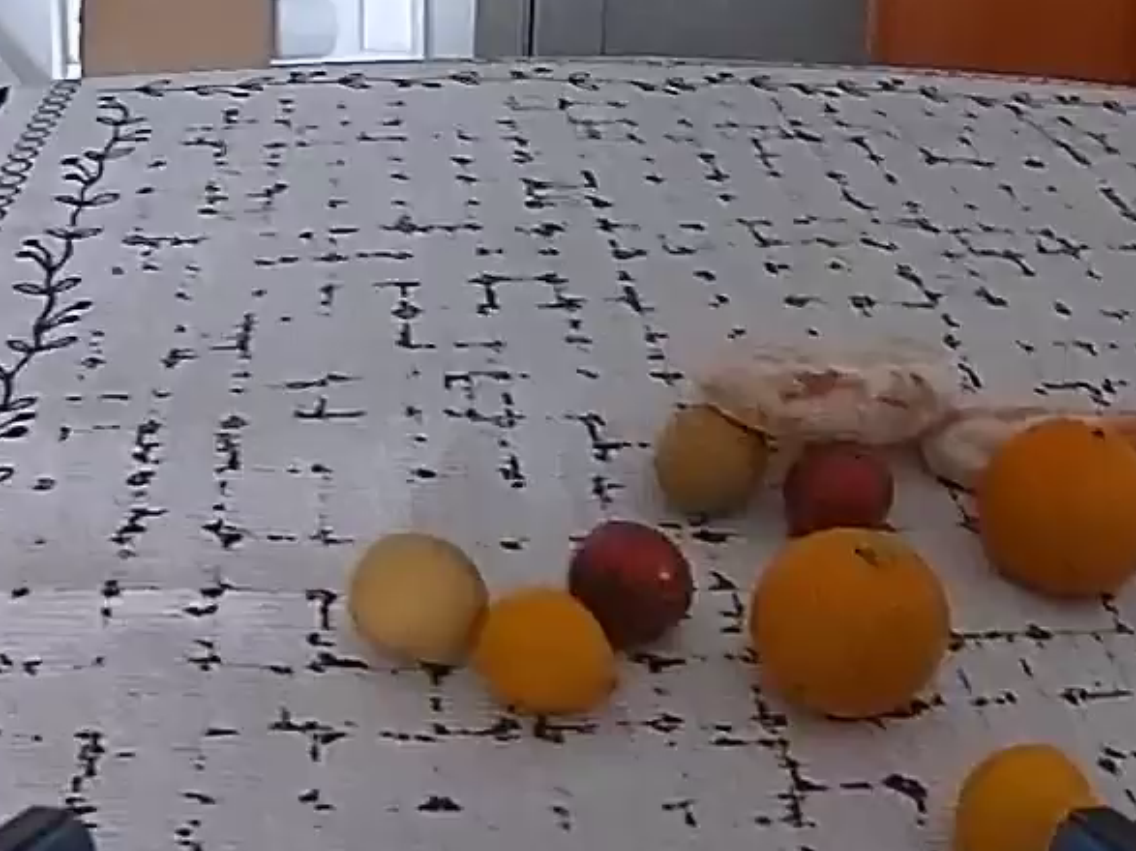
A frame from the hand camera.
<question>Sweeping your eyes left to right across the picture, which one do you see second, the smaller orange fruit at pixel [544, 650] or the small yellow fruit at pixel [1016, 797]?</question>
<answer>The small yellow fruit.</answer>
<question>If the picture were mirrored vertically, on which side of the small yellow fruit at pixel [1016, 797] would the smaller orange fruit at pixel [544, 650] show up, right or left?</question>
<answer>Left.</answer>
